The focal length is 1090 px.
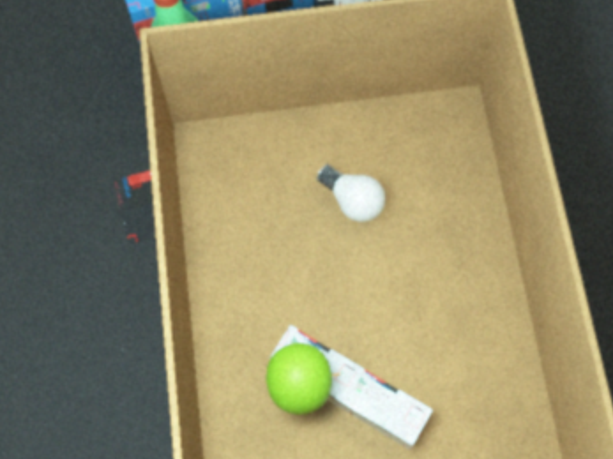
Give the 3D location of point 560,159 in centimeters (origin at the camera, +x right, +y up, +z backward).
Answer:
(31.2, 8.5, -132.4)

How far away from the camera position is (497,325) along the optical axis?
1.250m

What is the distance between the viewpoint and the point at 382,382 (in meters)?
1.193

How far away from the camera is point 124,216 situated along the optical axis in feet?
4.294

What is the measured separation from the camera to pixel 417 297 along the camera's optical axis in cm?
126.3

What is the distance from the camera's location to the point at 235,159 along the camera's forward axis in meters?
1.330

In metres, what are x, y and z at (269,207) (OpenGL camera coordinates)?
(-0.045, 0.027, -1.307)

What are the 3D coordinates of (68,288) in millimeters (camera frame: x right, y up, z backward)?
(-279, -69, -1279)

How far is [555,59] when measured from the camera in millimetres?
1374

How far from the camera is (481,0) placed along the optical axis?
3.842ft

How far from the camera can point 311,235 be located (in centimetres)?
129.3

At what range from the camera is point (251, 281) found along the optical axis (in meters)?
1.274
